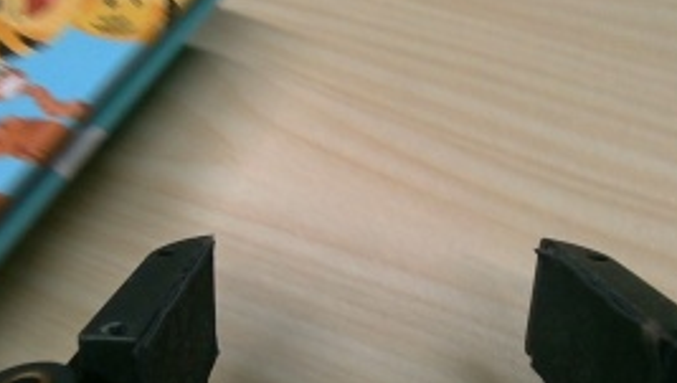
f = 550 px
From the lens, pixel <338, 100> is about sixteen centimetres away.
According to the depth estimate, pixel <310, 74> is sixteen centimetres from the camera.
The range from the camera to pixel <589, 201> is fourteen centimetres.
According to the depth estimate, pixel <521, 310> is twelve centimetres from the camera.
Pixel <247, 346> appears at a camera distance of eleven centimetres.
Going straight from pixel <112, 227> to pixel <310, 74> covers seven centimetres.
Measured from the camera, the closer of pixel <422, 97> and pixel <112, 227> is pixel <112, 227>.
